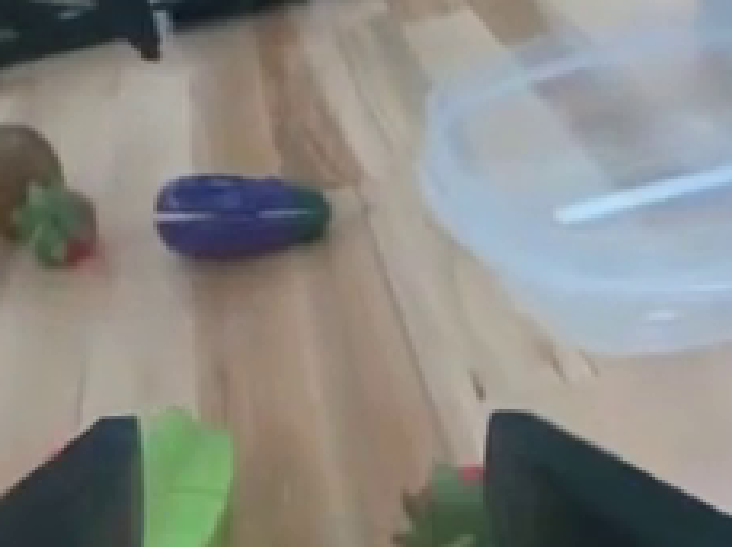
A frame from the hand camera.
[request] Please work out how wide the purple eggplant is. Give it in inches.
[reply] about 1.3 in
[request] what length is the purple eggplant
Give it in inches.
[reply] about 2.8 in
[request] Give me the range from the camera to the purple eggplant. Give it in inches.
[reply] about 17.0 in
